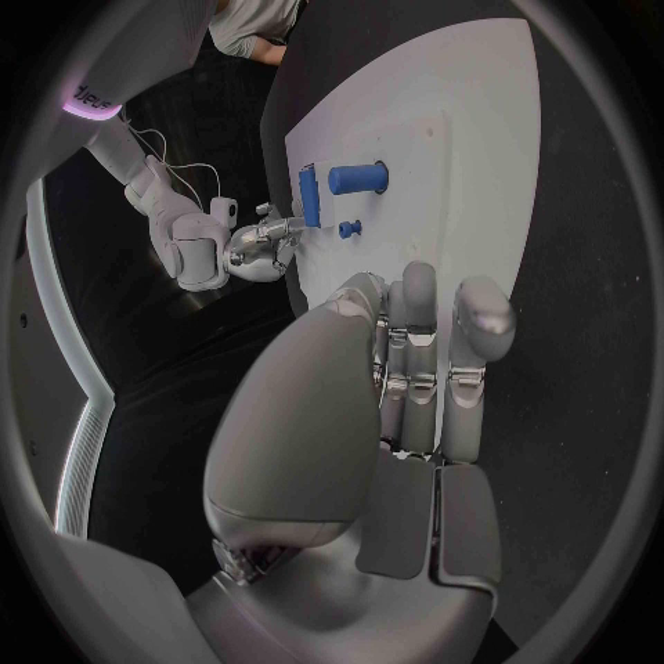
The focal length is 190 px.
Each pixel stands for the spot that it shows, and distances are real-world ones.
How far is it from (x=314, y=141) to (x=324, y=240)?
11.0 cm

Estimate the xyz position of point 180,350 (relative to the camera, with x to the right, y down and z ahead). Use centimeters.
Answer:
(-109.5, 10.2, 107.8)

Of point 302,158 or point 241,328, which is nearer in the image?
point 302,158

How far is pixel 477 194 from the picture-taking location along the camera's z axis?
0.234 feet

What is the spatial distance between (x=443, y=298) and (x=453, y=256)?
0.95 inches

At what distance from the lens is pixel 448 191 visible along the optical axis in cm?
8.5

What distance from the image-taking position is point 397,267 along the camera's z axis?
138mm

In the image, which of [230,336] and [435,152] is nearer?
[435,152]

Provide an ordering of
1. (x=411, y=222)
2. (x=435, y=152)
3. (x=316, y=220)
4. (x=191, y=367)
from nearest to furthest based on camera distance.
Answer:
(x=435, y=152) < (x=411, y=222) < (x=316, y=220) < (x=191, y=367)

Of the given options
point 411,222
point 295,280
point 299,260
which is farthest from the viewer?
point 295,280

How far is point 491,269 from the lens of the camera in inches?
3.07

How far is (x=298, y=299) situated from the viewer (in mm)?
608

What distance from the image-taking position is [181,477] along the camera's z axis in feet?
1.967

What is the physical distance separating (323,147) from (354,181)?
0.398 feet

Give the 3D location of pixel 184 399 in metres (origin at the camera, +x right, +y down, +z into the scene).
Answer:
(-0.852, 0.303, 0.850)

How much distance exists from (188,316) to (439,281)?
1365mm

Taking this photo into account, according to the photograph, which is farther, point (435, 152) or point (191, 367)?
point (191, 367)

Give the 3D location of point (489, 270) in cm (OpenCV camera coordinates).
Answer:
(8.5, -2.7, 8.0)

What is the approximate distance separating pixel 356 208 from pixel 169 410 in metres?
1.242

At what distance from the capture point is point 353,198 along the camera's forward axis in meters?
0.160

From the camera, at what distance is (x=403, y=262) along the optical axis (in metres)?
0.131

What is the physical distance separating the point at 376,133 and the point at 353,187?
44 millimetres

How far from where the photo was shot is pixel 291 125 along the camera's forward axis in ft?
0.806
